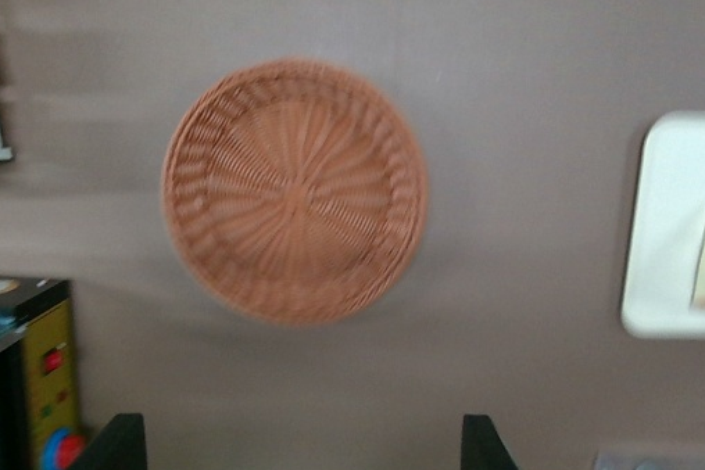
Estimate depth: the wicker basket @ x=296, y=178. Give it in centimetres. No need to be exact. Return JSON. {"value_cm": 63}
Is the wicker basket @ x=296, y=178's width under 70 centimetres? Return JSON. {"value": true}
